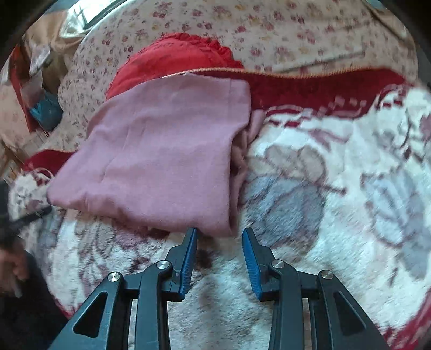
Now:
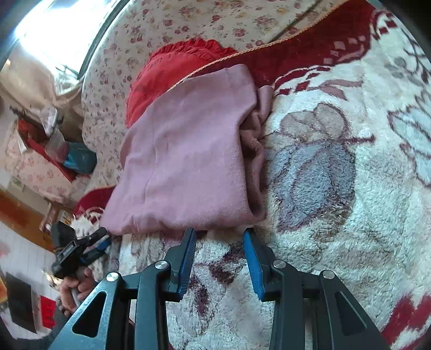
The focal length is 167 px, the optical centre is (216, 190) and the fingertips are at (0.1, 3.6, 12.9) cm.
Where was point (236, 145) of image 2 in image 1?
[227, 158]
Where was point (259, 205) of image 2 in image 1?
[235, 221]
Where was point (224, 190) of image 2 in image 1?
[204, 197]
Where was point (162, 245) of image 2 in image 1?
[113, 234]
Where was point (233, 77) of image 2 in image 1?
[233, 90]
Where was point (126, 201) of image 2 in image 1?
[82, 174]
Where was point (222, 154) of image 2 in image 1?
[208, 161]
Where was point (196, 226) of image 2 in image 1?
[161, 225]
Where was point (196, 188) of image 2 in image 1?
[169, 186]
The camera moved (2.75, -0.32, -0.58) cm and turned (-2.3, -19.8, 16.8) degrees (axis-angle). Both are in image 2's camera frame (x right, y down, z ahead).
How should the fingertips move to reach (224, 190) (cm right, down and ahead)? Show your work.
Match in image 1: (204, 197)
Lens distortion: small
Corrected for the turn = (204, 197) rotated by (2.3, 19.8, -16.8) degrees = (264, 185)
Parallax in x = 264 - 224 = 40 px
Pixels from centre = 264 - 216 = 48 px
Depth = (focal length * move right - pixels from centre * move ahead) / parallax = (167 * 2.75 - 48 * (-0.58)) / 40 = (459.25 - (-27.84)) / 40 = 487.09 / 40 = 12.2 cm
Right of the camera = (x - centre x) * depth / focal length = (224 - 216) * 12.2 / 167 = 0.6 cm
Down from the camera = (y - centre y) * depth / focal length = (190 - 190) * 12.2 / 167 = 0.0 cm
From the fingertips = (right, down, depth) - fingertips = (0.6, 0.0, 12.2) - (0.1, 3.6, 12.9) = (0.5, -3.6, -0.7) cm
Between the fingers? no
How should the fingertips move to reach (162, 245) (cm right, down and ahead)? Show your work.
Match in image 1: (113, 234)
Lens distortion: too large to triangulate
Estimated depth ≈ 18.0 cm
Right of the camera ≈ -6.3 cm
Down from the camera ≈ 6.4 cm
From the fingertips = (right, down, depth) - fingertips = (-6.3, 6.4, 18.0) - (0.1, 3.6, 12.9) = (-6.4, 2.8, 5.1) cm
Between the fingers? no
